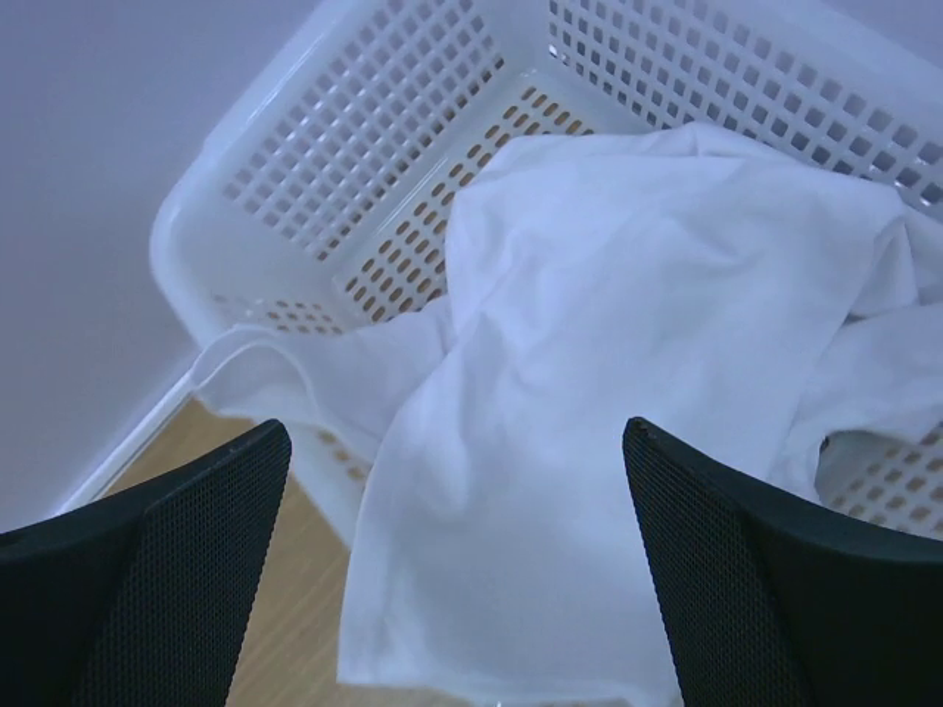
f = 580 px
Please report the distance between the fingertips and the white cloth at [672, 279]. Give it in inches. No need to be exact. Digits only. 6
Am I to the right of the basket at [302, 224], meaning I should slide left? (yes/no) Yes.
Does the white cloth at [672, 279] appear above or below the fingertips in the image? Above.
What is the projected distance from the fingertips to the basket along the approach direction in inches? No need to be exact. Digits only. 8
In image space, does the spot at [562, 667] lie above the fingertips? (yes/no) No.
